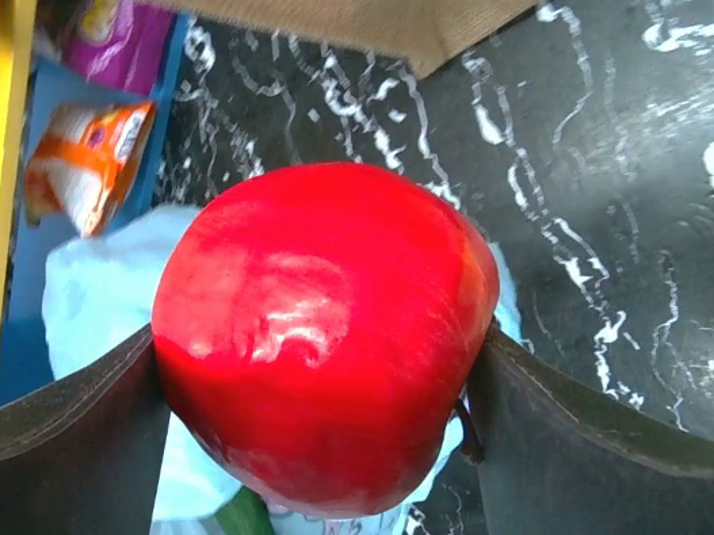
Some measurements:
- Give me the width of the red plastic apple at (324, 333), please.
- Probably around 0.064 metres.
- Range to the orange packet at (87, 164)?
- 0.487 metres, roughly.
